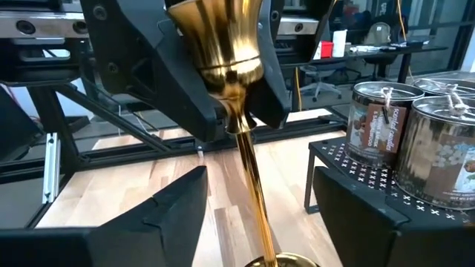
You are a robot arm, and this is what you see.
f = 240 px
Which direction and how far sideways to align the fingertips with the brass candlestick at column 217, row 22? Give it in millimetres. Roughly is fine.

19 mm to the left.

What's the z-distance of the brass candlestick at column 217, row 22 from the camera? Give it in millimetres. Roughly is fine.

76 mm.

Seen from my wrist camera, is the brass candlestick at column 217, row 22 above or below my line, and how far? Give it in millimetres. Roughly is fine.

63 mm up.

